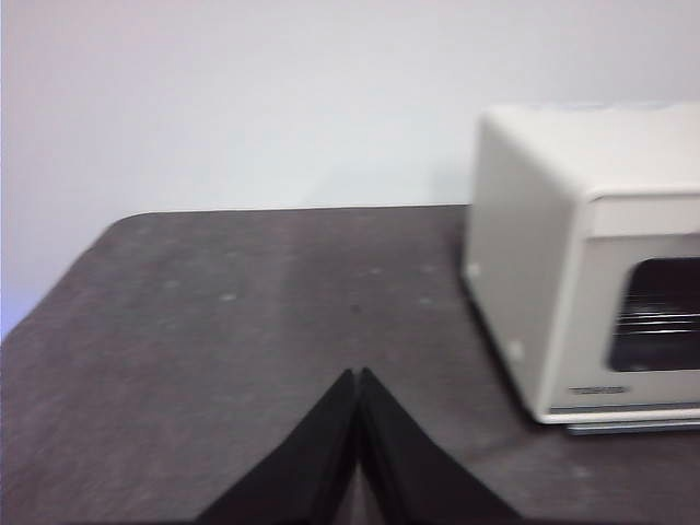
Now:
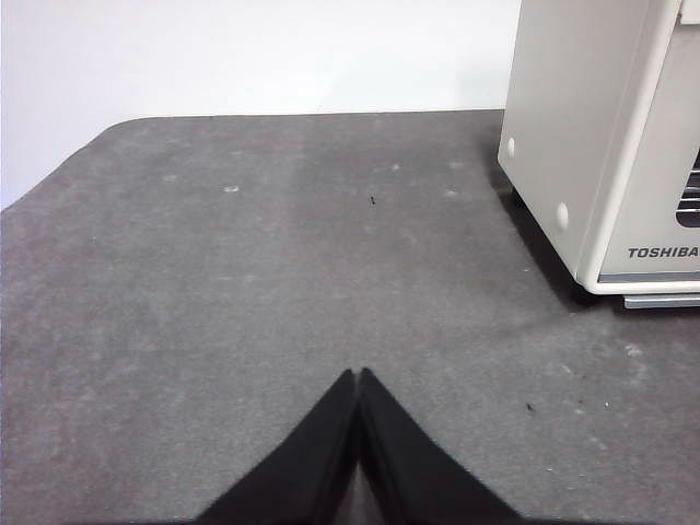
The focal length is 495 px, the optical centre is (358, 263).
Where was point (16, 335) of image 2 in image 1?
[43, 462]
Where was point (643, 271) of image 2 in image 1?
[583, 405]
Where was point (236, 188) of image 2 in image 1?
[233, 296]
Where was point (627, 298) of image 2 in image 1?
[572, 426]
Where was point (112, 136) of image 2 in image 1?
[115, 235]
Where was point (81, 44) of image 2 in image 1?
[87, 149]
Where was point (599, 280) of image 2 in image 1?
[548, 412]
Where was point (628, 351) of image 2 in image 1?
[576, 474]
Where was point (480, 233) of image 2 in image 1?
[451, 346]
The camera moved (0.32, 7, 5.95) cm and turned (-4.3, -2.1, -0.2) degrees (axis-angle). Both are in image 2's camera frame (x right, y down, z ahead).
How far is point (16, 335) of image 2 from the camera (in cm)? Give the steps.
Same point in image 1: (43, 462)
Lens distortion: small
Corrected for the turn = (43, 462) rotated by (4.3, 2.1, 0.2) degrees = (75, 415)
Shift in y = 415 - 335 = 80 px
Pixels from centre = 415 - 263 = 152 px
Depth = (focal length · move down - pixels from centre · move ahead) / shift = (495 · 7 - 152 · 5.95) / 80 = (3465 - 904.4) / 80 = 2560.6 / 80 = 32.0 cm
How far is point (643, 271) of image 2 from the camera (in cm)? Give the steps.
Same point in image 1: (583, 405)
Lens distortion: small
Corrected for the turn = (583, 405) rotated by (4.3, 2.1, 0.2) degrees = (600, 368)
Shift in y = 368 - 271 = 97 px
Pixels from centre = 368 - 263 = 105 px
Depth = (focal length · move down - pixels from centre · move ahead) / shift = (495 · 7 - 105 · 5.95) / 97 = (3465 - 624.75) / 97 = 2840.25 / 97 = 29.3 cm
